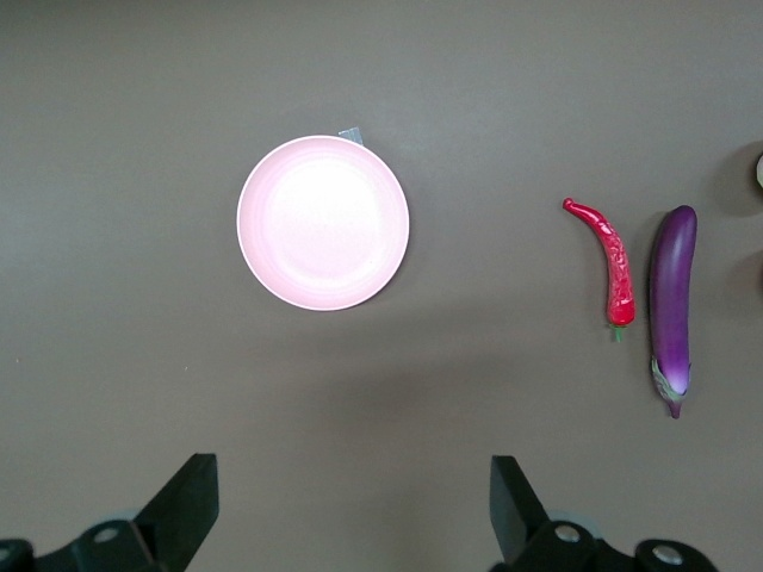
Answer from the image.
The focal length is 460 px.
(1) Estimate the actual length of the eggplant. Measure in millimetres.
Solution: The span of the eggplant along its longest direction is 197 mm.
(2) Estimate depth: the pink plate. Measure in millimetres.
Solution: The z-distance from the camera to the pink plate is 544 mm.
(3) I'd like the distance from the camera to the chili. Measure in millimetres.
Solution: From the lens, the chili is about 527 mm away.
